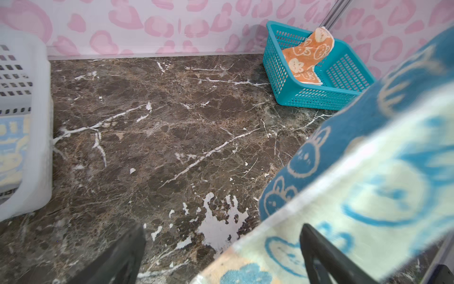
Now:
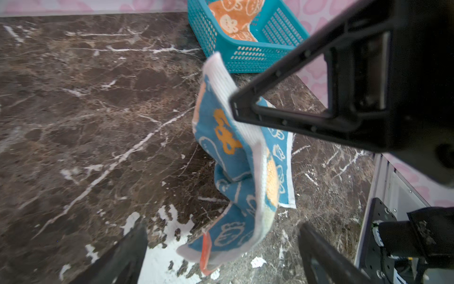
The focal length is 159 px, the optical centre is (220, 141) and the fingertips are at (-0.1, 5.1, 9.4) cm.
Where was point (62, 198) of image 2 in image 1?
[174, 170]
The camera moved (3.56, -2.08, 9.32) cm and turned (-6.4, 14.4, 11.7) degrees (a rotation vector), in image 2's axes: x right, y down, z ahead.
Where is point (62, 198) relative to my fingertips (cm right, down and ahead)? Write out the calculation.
Match in image 1: (174, 170)
Lens distortion: small
Corrected for the turn = (174, 170) rotated by (6.4, -14.4, -11.7) degrees = (134, 168)
Shift in x = 134 − 62 = 72 px
Pixels from centre = 134 − 220 = -86 px
Depth = (focal length × move right − pixels from centre × move ahead) / shift = (159 × 3.56 − (-86) × 9.32) / 72 = (566.04 − (-801.52)) / 72 = 1367.56 / 72 = 19.0 cm
Right of the camera ≈ -18.9 cm
Down from the camera ≈ 6.4 cm
From the fingertips = (right, down, depth) − fingertips = (-18.9, 6.4, 19.0) − (-0.1, 5.1, 9.4) = (-18.8, 1.3, 9.6) cm
Would closing now pinch that exact spot? no
